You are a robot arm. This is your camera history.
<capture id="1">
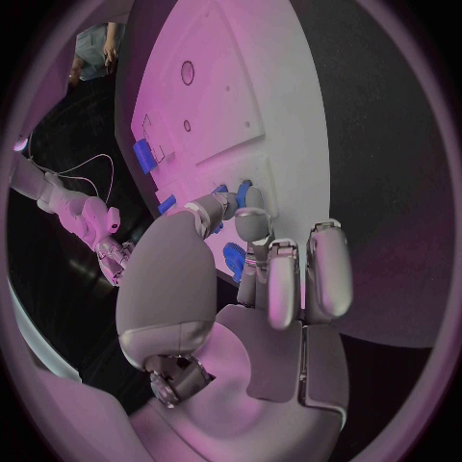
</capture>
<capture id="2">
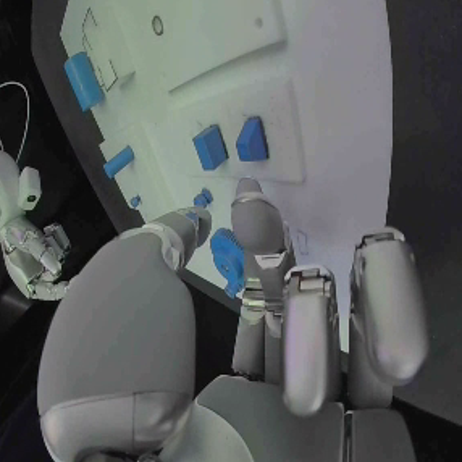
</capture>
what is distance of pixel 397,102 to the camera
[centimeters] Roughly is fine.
8 cm.
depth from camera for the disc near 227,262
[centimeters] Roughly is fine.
23 cm.
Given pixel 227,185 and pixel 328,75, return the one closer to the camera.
Pixel 328,75.
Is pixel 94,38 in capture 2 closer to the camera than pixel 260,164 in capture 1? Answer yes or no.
No.
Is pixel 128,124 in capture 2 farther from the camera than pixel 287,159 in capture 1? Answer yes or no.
Yes.
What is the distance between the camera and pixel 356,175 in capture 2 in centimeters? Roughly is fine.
12 cm.
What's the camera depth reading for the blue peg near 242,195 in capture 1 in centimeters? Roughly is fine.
12 cm.
